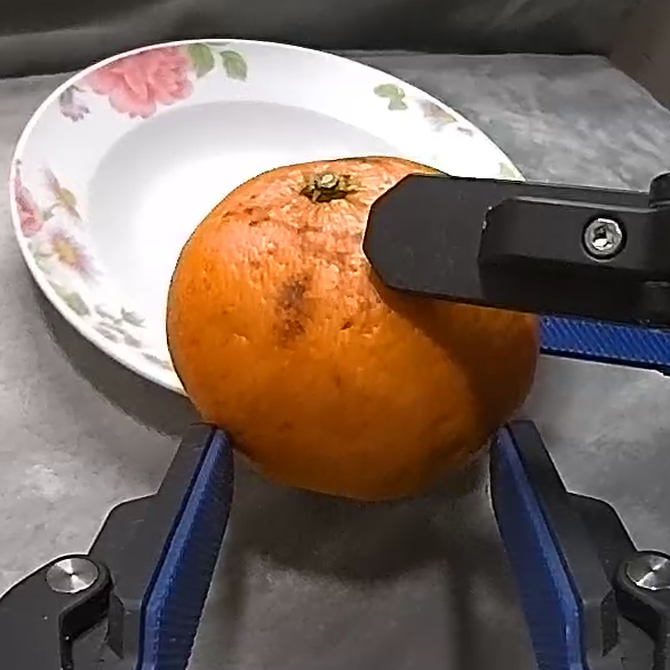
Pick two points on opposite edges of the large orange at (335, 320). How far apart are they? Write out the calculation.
Actual size: about 6.3 cm
Edge pixels: (243, 185), (441, 474)
Size in pixels = sqrt((441 - 243)^2 + (474 - 185)^2) = 350 px
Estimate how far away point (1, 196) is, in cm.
22.0
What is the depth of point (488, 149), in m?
0.27
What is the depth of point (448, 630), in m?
0.15
